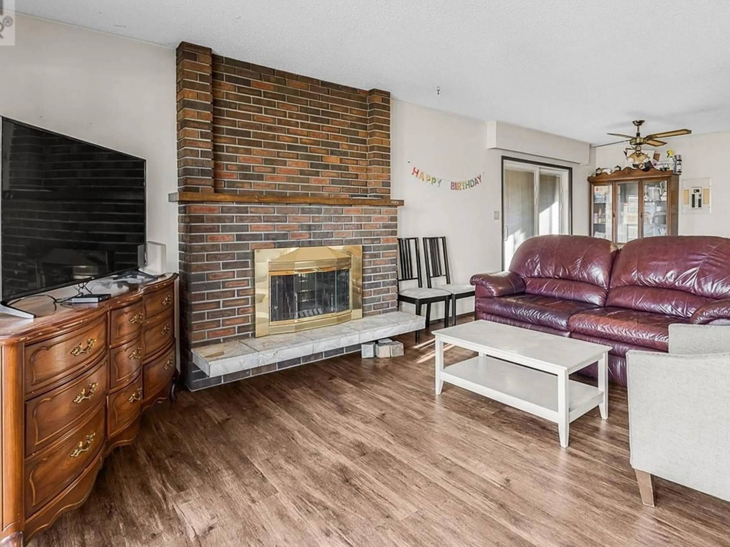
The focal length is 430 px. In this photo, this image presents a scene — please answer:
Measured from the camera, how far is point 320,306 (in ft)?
12.4

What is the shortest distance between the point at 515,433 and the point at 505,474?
16.1 inches

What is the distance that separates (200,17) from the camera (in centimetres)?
263

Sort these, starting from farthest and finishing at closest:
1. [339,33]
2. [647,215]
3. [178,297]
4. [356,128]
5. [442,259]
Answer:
[647,215], [442,259], [356,128], [178,297], [339,33]

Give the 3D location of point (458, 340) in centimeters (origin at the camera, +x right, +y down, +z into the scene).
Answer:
(60, 41, 263)

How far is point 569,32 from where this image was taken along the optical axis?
2.57m

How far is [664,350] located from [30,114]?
160 inches

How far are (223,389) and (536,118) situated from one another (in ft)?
14.4

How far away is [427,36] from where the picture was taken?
2.75m

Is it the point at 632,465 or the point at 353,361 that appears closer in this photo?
the point at 632,465

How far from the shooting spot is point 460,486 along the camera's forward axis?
6.08 ft

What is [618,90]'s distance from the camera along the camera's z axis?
368 centimetres

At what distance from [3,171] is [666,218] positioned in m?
6.78

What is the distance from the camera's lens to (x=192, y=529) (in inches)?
68.3

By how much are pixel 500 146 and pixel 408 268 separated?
2.07 metres

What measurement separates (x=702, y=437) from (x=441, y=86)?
338cm

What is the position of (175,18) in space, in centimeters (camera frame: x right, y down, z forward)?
(-111, -155, 265)

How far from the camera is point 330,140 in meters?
3.86

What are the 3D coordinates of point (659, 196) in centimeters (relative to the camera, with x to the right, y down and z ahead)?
(422, -110, 556)

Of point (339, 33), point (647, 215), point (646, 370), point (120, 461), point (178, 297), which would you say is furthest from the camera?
point (647, 215)

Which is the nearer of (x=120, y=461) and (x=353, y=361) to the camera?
(x=120, y=461)

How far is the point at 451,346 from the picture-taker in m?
3.89

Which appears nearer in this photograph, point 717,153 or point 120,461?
point 120,461
